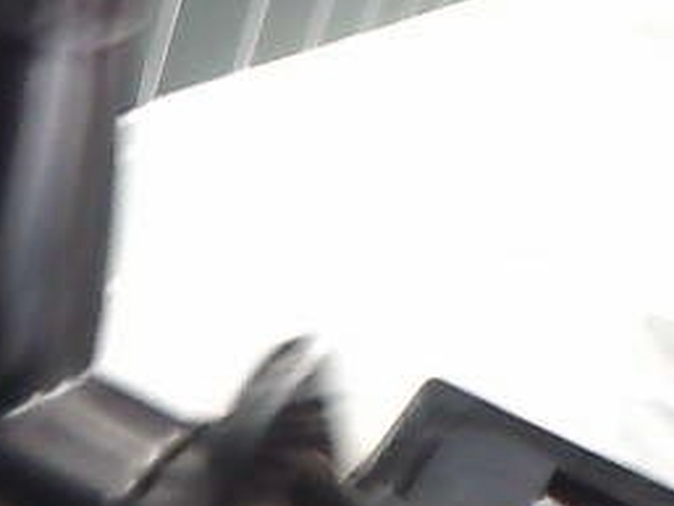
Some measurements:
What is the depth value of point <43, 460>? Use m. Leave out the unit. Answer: 0.173
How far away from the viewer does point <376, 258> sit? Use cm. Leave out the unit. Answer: 51.6
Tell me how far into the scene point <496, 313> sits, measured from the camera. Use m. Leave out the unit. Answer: 0.509
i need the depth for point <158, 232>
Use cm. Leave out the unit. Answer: 43.8
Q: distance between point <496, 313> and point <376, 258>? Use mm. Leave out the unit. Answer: 57
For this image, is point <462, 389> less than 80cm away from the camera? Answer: Yes
